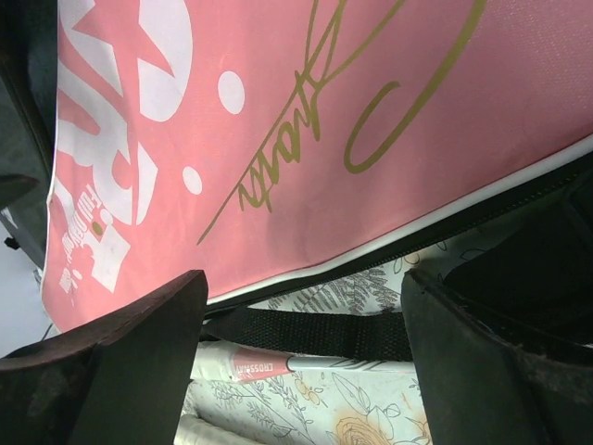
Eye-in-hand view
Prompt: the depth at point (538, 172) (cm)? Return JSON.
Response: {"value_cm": 9.9}

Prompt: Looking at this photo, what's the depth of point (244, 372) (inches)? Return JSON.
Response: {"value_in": 8.8}

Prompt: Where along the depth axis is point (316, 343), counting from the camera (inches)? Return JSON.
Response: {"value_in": 7.3}

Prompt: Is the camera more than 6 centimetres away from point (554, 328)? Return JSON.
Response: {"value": true}

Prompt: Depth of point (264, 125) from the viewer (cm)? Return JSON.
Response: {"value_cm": 16.4}

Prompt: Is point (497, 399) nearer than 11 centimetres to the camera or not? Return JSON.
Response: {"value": true}

